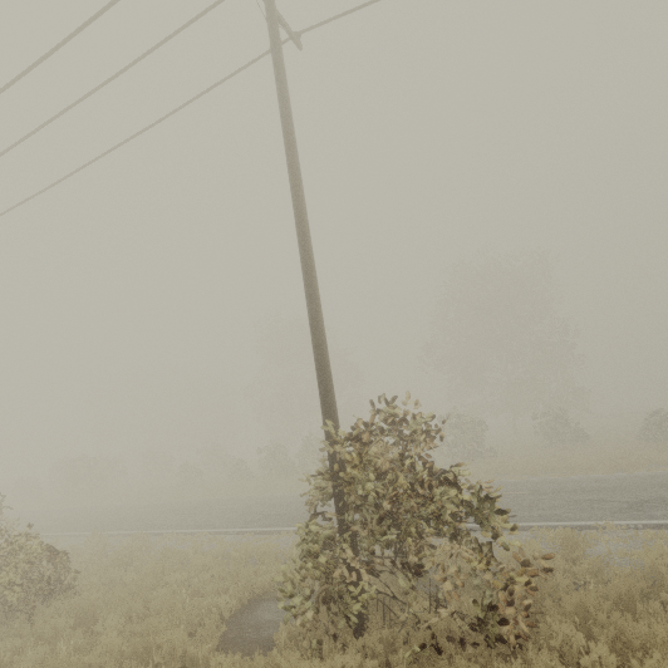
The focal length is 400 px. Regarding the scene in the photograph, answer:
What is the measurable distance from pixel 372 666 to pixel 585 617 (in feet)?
10.5

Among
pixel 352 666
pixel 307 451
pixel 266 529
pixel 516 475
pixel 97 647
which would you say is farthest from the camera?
pixel 307 451

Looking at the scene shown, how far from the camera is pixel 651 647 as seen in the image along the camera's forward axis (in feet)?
15.9

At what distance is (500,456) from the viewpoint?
24847mm

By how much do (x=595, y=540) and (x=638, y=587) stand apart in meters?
3.71

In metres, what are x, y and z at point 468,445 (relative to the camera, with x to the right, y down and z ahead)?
(8.19, 6.90, 24.80)

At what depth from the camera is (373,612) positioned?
6568 mm

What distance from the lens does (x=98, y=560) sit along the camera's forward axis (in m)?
11.4

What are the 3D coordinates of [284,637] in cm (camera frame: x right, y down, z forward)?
(-84, 508, 634)

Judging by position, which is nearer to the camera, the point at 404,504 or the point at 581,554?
the point at 404,504

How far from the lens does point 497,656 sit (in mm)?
5607

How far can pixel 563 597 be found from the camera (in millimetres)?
5909

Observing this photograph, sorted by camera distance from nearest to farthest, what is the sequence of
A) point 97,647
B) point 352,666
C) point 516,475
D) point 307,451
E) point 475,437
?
point 352,666, point 97,647, point 516,475, point 475,437, point 307,451

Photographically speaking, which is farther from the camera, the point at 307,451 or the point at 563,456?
the point at 307,451

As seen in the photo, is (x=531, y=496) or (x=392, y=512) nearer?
(x=392, y=512)

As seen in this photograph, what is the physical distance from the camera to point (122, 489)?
3330cm

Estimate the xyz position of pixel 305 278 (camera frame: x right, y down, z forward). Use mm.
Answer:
(-512, -937, 6984)

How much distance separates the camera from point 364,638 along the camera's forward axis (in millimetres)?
5779

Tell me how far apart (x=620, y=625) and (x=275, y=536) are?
951 cm

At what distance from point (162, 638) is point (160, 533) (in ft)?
32.7
